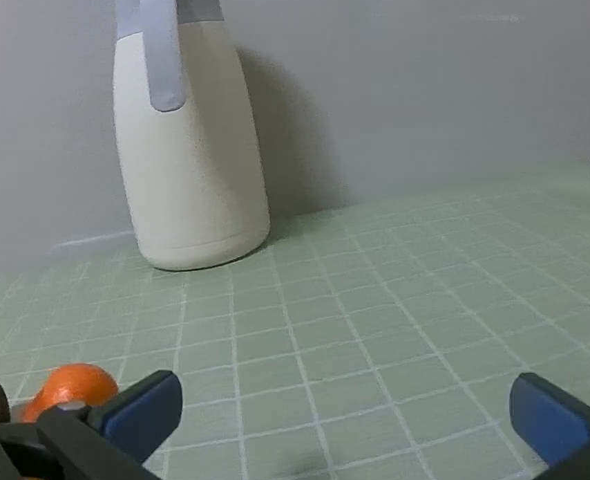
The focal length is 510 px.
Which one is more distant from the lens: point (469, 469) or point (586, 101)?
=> point (586, 101)
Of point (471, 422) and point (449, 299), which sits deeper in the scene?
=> point (449, 299)
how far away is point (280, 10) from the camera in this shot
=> 51.8 centimetres
